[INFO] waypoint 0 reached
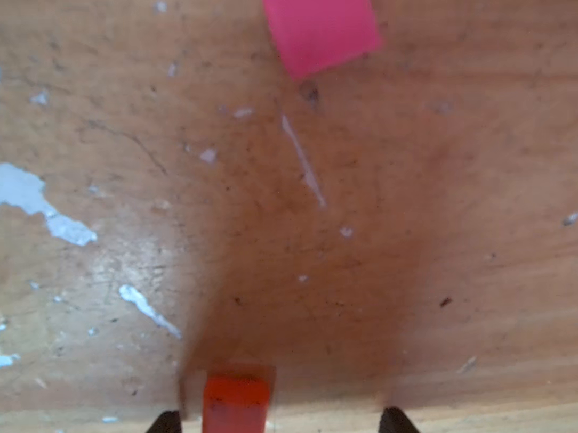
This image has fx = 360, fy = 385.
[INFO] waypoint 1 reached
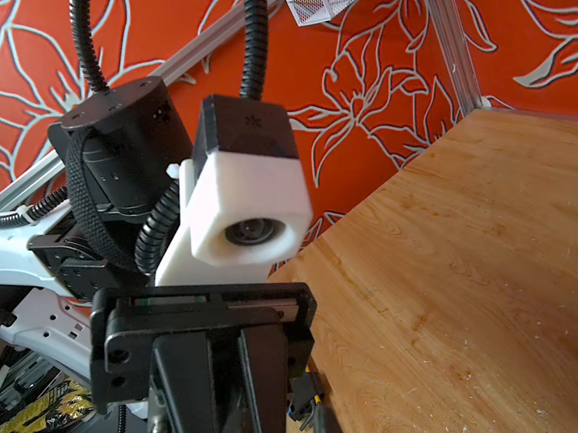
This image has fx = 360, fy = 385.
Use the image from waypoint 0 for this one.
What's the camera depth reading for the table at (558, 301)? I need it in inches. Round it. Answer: 4 in.
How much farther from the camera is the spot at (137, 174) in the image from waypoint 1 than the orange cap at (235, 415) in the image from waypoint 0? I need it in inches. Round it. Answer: 4 in.
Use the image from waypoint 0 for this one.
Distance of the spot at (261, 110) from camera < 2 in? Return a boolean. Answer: False
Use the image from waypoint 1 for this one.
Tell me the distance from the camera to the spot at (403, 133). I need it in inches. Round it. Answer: 33 in.
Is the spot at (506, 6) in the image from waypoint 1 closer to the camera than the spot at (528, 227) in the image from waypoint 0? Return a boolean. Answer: False
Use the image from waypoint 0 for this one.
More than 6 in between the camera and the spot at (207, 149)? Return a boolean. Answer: False
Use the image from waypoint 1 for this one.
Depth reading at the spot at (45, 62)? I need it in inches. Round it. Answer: 23 in.
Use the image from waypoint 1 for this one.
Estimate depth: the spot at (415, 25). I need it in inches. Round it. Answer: 30 in.
